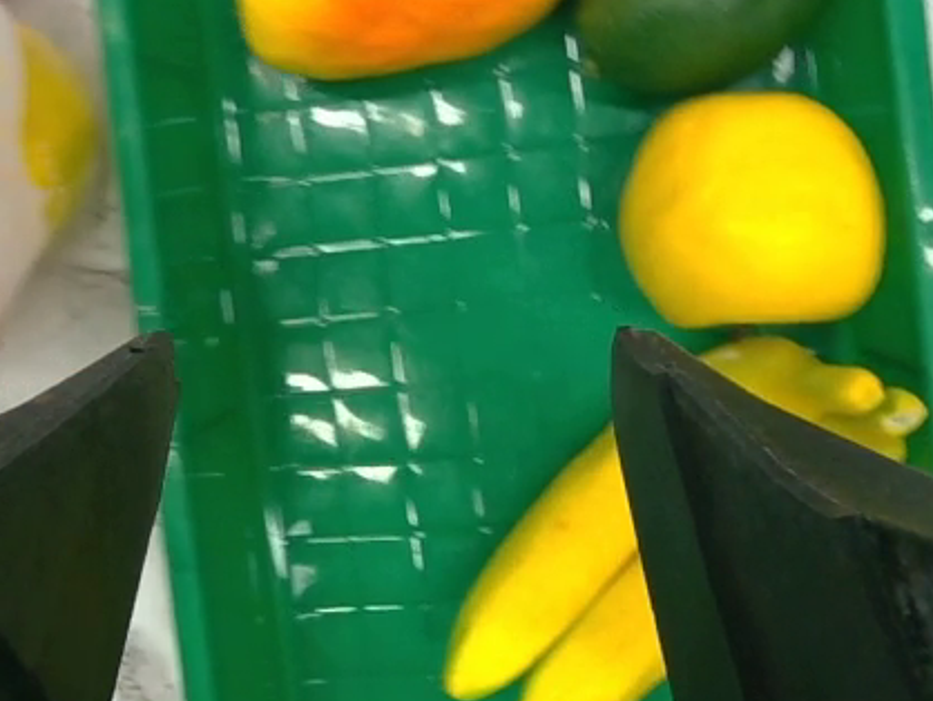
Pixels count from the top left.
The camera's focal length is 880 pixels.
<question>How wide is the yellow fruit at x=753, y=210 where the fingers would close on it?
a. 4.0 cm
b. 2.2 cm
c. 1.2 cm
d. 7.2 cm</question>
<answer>d</answer>
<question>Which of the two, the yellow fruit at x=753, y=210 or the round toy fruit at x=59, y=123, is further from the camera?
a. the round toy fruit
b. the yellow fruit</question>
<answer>a</answer>
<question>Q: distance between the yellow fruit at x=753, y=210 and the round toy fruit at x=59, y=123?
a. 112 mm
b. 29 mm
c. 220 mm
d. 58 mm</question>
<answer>c</answer>
